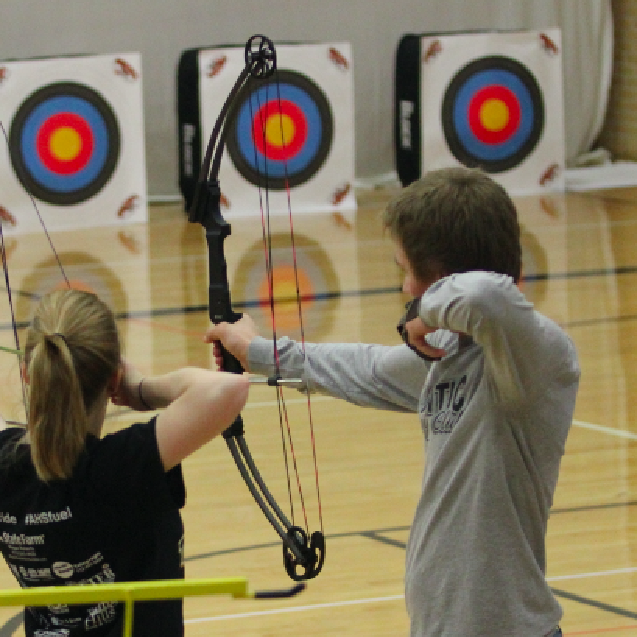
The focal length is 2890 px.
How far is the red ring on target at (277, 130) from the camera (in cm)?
1515.6
